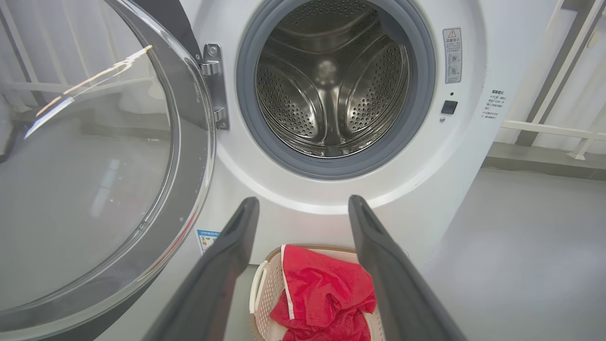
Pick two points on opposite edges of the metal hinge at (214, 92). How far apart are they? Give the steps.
Real span ≈ 14.4 cm
Endpoints: (208, 44), (220, 128)
Apparent span = √((220 - 208)² + (128 - 44)²) = 85 px
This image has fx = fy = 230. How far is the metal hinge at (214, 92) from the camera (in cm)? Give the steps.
Distance = focal length · real span / apparent span = 230 · 14.4 / 85 = 39.0 cm
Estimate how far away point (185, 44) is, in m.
0.315
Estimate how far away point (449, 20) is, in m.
0.332
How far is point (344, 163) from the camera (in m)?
0.475
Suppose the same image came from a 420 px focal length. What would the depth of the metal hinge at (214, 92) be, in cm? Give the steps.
Distance = focal length · real span / apparent span = 420 · 14.4 / 85 = 71.2 cm
